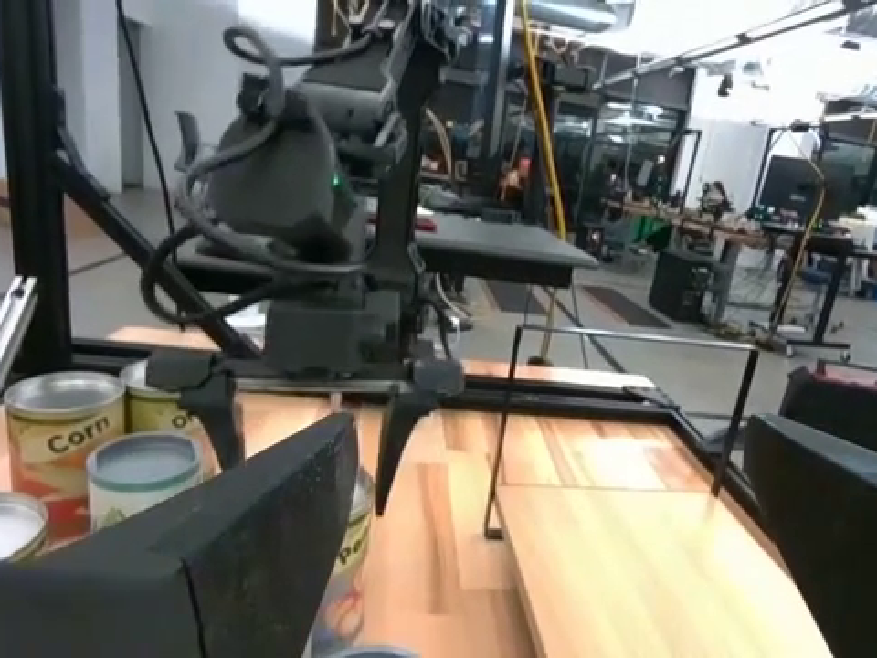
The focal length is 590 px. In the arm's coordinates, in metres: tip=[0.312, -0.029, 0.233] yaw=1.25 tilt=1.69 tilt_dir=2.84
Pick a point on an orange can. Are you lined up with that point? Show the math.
Orange can: at (64, 404)
Going straight down, the gripper lands: below the picture
Gap right in the picture ≈ -0.288 m
Gap up in the picture ≈ 0.272 m
Picture right, in the arm's axes = (cos(yaw), sin(yaw)) = (cos(1.25), sin(1.25)) = (0.315, 0.949)
Picture up, in the arm's axes = (-sin(yaw), cos(yaw)) = (-0.949, 0.315)
Move = gap right · picture right + gap up · picture up = -0.288 · (0.315, 0.949) + 0.272 · (-0.949, 0.315) = (-0.349, -0.188) m
Goal = tip + move = (0.312, -0.029) + (-0.349, -0.188) = (-0.037, -0.217) m
Distance to move = √((-0.349)² + (-0.188)²) = 0.396 m
Lined up (within 0.02 m)? 0.396 ≥ 0.02, so no
